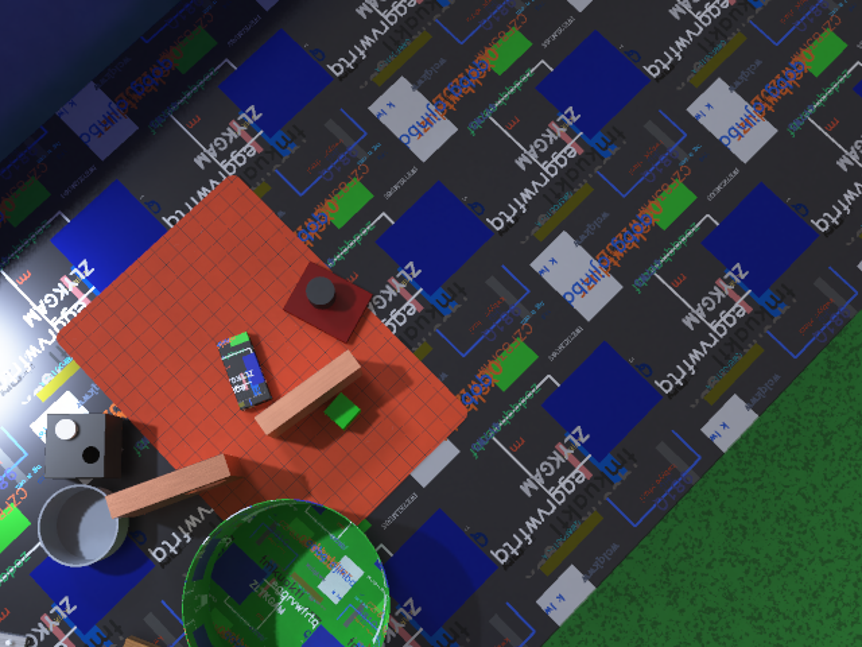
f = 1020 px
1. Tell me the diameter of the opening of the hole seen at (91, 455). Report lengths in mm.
19
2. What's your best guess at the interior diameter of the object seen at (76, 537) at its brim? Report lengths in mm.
83
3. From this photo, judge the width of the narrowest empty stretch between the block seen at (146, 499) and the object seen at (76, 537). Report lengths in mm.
8
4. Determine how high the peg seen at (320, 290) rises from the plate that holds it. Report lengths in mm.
31
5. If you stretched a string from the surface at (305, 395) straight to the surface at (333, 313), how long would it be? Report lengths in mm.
124
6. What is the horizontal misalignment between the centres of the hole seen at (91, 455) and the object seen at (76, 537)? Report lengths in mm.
76
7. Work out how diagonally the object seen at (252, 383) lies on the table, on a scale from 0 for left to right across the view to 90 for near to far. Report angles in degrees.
68
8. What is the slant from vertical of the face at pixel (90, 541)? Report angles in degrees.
90
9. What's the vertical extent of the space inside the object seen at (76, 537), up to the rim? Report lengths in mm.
50
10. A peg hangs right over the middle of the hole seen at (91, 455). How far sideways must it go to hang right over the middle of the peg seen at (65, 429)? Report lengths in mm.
39
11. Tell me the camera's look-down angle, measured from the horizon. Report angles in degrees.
80
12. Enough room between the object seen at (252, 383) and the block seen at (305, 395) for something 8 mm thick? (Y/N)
Y
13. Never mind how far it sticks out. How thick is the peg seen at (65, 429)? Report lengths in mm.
22
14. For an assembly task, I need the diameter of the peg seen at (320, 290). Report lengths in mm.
33
